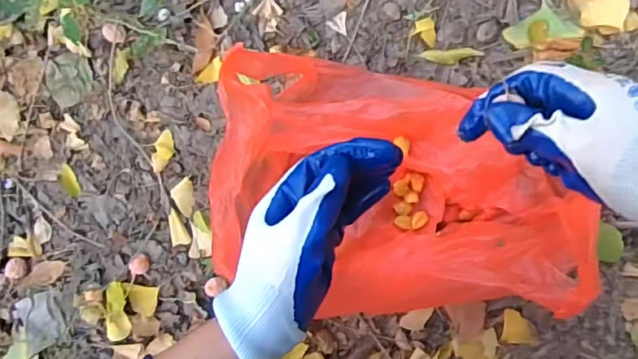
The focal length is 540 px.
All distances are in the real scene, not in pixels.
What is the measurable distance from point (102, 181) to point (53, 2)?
0.198m

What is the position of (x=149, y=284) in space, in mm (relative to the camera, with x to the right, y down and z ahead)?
(-190, 118, 591)

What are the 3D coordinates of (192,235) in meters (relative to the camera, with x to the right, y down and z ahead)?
(-0.138, 0.062, 0.582)

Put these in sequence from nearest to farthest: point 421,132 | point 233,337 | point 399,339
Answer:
point 233,337 < point 421,132 < point 399,339

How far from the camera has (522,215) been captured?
1.591ft

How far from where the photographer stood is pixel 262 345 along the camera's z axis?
338 mm

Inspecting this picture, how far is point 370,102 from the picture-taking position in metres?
0.497

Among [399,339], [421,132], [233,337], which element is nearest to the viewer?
[233,337]

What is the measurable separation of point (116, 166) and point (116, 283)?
0.130m

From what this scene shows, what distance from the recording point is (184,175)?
0.583 m

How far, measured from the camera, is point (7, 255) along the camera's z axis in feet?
1.994

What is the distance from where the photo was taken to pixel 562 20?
1.717 feet

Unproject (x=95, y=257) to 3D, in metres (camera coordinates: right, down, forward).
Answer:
(-0.253, 0.089, 0.598)

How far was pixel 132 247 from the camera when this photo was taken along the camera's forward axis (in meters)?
0.587

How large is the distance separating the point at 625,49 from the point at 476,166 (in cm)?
19.4

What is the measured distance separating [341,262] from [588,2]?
0.336m

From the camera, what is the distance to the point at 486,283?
1.397 ft

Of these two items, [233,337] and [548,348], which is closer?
[233,337]

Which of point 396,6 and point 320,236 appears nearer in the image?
point 320,236

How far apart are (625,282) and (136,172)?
0.513m

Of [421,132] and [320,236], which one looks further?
[421,132]

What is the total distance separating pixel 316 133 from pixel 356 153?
15.5 cm

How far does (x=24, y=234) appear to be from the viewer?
0.611 metres
